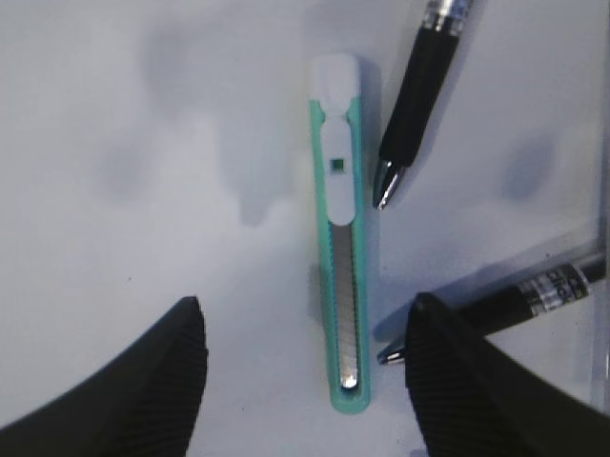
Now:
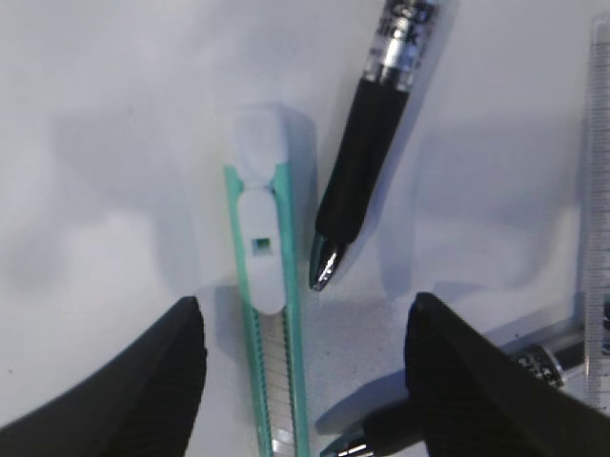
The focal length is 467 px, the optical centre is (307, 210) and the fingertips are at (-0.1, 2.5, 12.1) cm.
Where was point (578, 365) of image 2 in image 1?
[601, 278]
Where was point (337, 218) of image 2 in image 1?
[399, 144]
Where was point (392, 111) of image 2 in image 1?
[445, 54]
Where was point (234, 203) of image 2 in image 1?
[317, 131]
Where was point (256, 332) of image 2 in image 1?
[329, 242]
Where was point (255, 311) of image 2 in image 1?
[330, 223]
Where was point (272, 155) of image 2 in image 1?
[348, 91]
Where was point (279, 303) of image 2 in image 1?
[349, 216]
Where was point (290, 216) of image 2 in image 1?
[361, 141]
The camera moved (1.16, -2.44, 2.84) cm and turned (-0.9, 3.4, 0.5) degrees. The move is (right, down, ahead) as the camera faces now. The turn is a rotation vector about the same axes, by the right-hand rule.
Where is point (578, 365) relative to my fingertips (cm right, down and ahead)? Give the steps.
In image 1: (601, 278)
Lens distortion: small
With the camera's turn undone = (601, 278) rotated by (0.9, -3.4, -0.5) degrees = (564, 266)
Disparity in y = 266 − 365 = -99 px
Pixels from centre = 266 − 210 = 56 px
Depth = (focal length × move down − pixels from centre × move ahead) ÷ disparity = (467 × (-2.44) − 56 × 2.84) ÷ (-99) = (-1139.48 − 159.04) ÷ (-99) = -1298.52 ÷ (-99) = 13.1 cm
Right of the camera = (x − centre x) × depth ÷ focal length = (578 − 307) × 13.1 ÷ 467 = 7.6 cm
Down from the camera = (y − centre y) × depth ÷ focal length = (365 − 210) × 13.1 ÷ 467 = 4.3 cm
Offset = (right, down, depth) − fingertips = (7.6, 4.3, 13.1) − (-0.1, 2.5, 12.1) = (7.7, 1.8, 1.0) cm
Is that point where the fingertips would close? no
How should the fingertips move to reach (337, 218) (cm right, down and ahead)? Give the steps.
In image 1: (399, 144)
Lens distortion: small
With the camera's turn undone = (399, 144) rotated by (0.9, -3.4, -0.5) degrees = (370, 137)
Disparity in y = 137 − 218 = -81 px
Pixels from centre = 137 − 210 = -73 px
Depth = (focal length × move down − pixels from centre × move ahead) ÷ disparity = (467 × (-2.44) − (-73) × 2.84) ÷ (-81) = (-1139.48 − (-207.32)) ÷ (-81) = -932.16 ÷ (-81) = 11.5 cm
Right of the camera = (x − centre x) × depth ÷ focal length = (337 − 307) × 11.5 ÷ 467 = 0.7 cm
Down from the camera = (y − centre y) × depth ÷ focal length = (218 − 210) × 11.5 ÷ 467 = 0.2 cm
Offset = (right, down, depth) − fingertips = (0.7, 0.2, 11.5) − (-0.1, 2.5, 12.1) = (0.8, -2.3, -0.6) cm
Is that point where the fingertips would close? no
